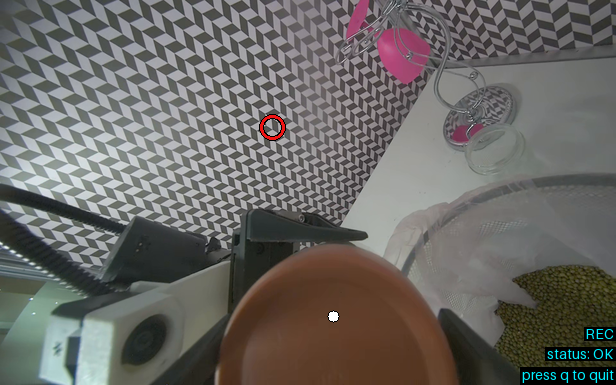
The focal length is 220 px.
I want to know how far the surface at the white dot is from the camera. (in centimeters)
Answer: 7.5 cm
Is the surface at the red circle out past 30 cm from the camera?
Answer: yes
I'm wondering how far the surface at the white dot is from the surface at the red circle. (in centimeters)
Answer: 60.9 cm
